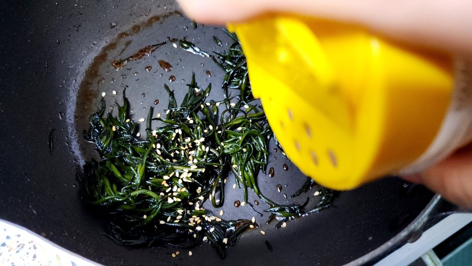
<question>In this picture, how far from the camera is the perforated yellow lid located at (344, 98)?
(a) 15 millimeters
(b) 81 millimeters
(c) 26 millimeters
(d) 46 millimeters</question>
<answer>(b) 81 millimeters</answer>
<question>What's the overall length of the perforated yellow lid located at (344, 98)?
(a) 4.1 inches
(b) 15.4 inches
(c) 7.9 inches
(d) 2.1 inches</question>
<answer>(d) 2.1 inches</answer>
